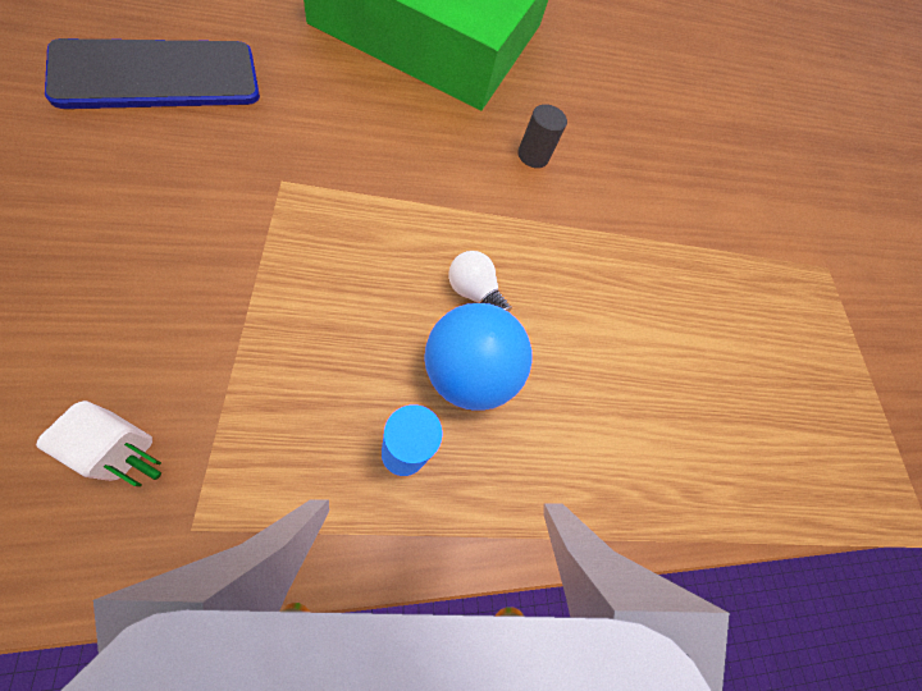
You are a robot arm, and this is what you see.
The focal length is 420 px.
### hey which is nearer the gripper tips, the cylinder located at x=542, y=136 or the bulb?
the bulb

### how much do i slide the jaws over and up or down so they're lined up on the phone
left 243mm, then up 245mm

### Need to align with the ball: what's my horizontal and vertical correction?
right 16mm, then up 36mm

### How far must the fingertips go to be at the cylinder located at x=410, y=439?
~70mm

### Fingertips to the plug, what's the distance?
~183mm

